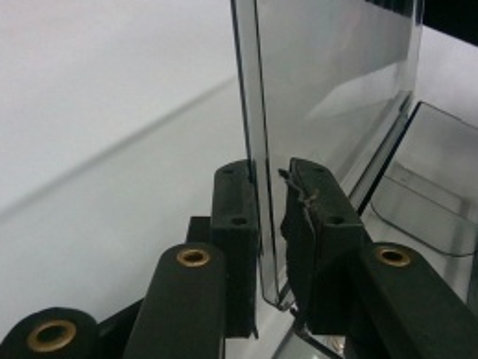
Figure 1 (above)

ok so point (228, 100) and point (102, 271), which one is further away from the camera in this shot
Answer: point (228, 100)
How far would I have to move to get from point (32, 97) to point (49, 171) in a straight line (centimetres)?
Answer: ~6.3 centimetres
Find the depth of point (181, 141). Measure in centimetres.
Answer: ~22.7 centimetres
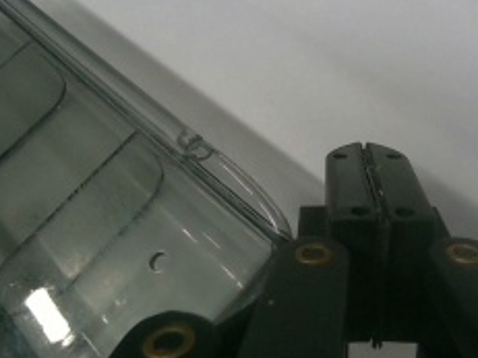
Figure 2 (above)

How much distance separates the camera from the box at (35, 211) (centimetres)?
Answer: ~15.0 centimetres
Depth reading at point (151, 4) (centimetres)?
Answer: ~18.7 centimetres
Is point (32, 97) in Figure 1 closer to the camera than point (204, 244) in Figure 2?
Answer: no
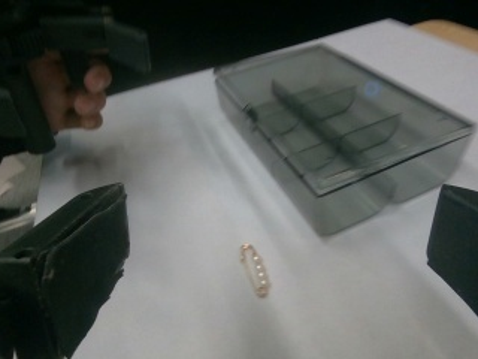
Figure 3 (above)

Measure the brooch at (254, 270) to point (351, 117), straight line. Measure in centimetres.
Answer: ~18.9 centimetres
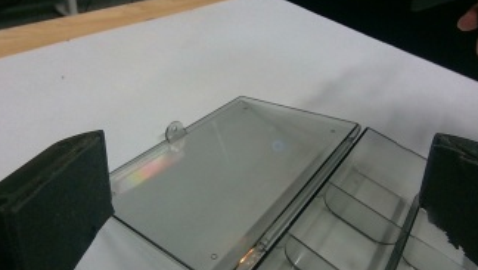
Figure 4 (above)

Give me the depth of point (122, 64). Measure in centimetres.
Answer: ~34.4 centimetres
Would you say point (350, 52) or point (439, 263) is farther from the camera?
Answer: point (350, 52)
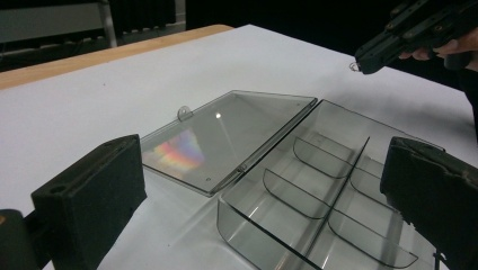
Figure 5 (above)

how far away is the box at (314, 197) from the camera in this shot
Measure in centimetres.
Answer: ~21.9 centimetres
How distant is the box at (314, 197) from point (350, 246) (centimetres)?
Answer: ~4.7 centimetres
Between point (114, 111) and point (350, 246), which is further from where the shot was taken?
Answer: point (114, 111)
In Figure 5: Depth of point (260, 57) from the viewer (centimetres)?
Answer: ~47.0 centimetres
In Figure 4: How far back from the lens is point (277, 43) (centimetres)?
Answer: ~45.4 centimetres
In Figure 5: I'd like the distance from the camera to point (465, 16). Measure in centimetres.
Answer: ~21.6 centimetres
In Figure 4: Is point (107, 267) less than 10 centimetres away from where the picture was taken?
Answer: no
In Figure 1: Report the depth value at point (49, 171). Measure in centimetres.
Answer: ~18.8 centimetres
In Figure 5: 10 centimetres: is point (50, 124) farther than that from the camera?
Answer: yes
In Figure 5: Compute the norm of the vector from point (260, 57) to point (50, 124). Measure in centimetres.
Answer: ~35.1 centimetres
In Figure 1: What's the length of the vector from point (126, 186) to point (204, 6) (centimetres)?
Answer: ~25.5 centimetres
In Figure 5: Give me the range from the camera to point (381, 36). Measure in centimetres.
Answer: ~25.2 centimetres
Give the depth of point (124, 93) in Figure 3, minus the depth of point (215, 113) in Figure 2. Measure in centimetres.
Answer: 27.1 centimetres
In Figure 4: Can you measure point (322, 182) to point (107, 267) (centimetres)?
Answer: ~14.0 centimetres
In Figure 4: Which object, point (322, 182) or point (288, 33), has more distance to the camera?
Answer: point (288, 33)
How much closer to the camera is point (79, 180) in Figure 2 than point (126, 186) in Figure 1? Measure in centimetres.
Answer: 3.9 centimetres
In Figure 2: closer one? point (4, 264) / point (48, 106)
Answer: point (4, 264)
